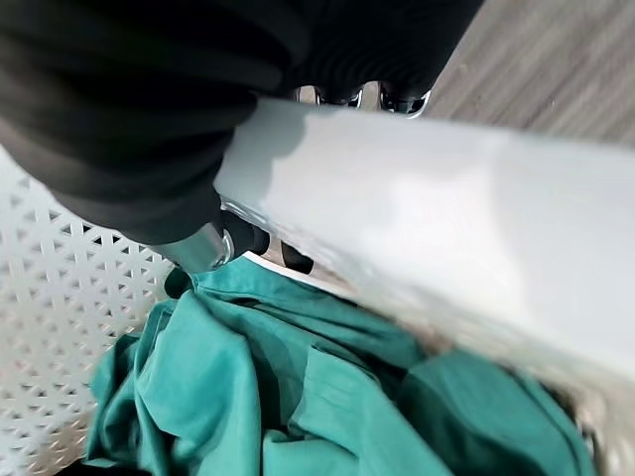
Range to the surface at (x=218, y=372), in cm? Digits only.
14.8

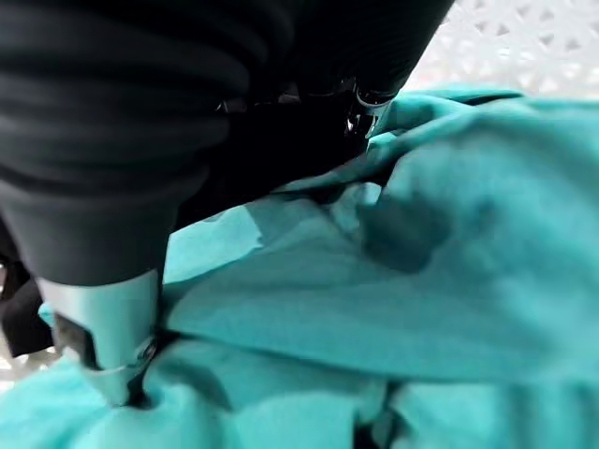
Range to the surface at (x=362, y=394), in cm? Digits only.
8.3

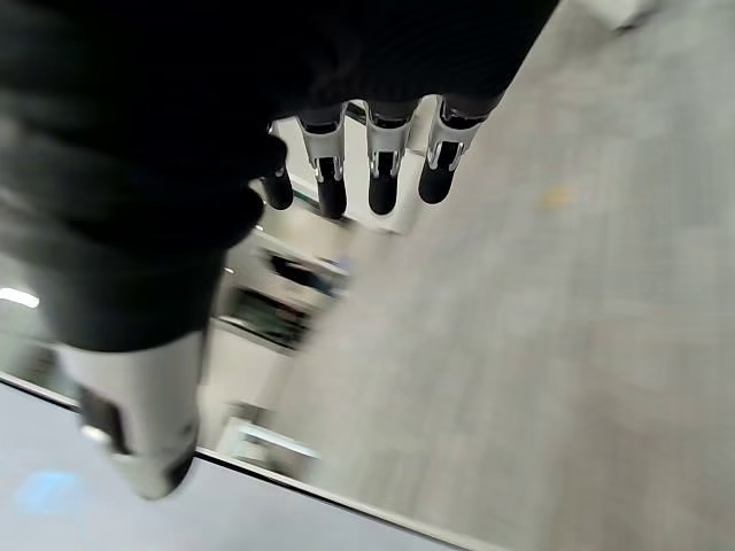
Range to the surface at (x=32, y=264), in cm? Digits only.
8.8

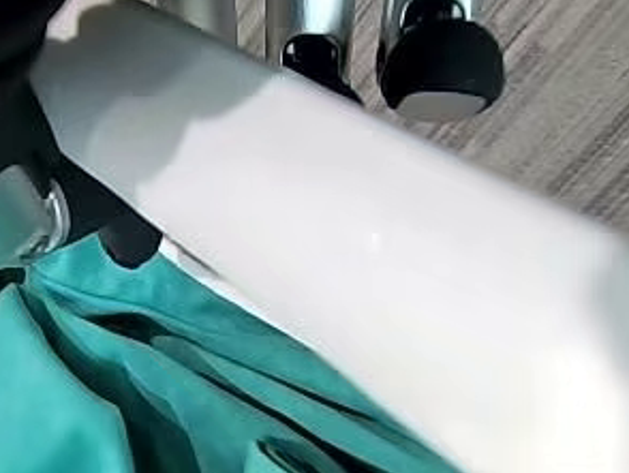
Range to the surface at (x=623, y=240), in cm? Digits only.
6.6

